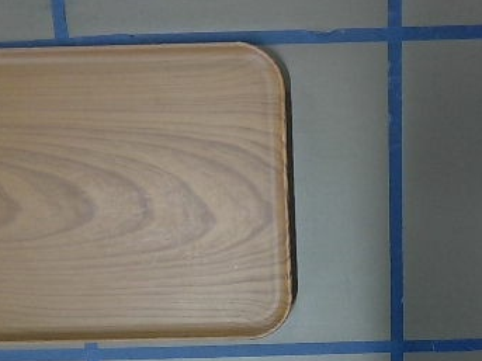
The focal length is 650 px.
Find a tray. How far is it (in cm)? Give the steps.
Pixel: (80, 193)
Edges: (82, 48), (88, 339)
Apparent size = √((88 − 82)² + (339 − 48)²) = 291 px
True size ≈ 22.3 cm
Distance from the camera = focal length × true size ÷ apparent size = 650 × 22.3 ÷ 291 = 49.8 cm
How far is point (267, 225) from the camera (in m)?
0.497
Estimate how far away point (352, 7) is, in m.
0.468
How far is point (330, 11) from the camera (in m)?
0.468
